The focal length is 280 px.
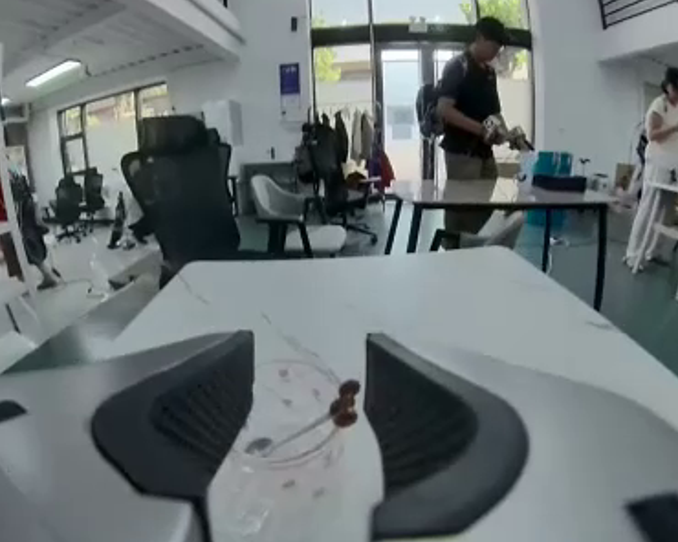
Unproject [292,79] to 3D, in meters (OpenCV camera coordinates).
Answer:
(-0.626, -2.677, 3.239)

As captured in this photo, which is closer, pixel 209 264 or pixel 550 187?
pixel 209 264

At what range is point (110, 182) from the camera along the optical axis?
12.828 ft

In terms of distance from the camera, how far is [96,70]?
275.4cm

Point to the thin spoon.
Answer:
(301, 427)

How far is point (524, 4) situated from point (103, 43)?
6229 mm

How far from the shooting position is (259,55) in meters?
3.085

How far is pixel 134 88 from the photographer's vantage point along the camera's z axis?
131.61 inches

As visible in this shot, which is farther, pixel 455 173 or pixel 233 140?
pixel 233 140

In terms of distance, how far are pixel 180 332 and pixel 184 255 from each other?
76.0cm

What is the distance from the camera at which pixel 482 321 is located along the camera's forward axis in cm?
38.1

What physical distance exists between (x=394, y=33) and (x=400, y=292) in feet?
14.099

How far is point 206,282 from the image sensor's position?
0.483 metres

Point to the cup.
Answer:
(264,489)

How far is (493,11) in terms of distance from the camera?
2.742 m

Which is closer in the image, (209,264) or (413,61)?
(209,264)

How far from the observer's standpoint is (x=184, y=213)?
1012 millimetres

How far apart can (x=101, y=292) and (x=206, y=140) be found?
215.0 cm

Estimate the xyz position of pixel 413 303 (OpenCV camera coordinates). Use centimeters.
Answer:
(11.3, 5.1, 43.2)
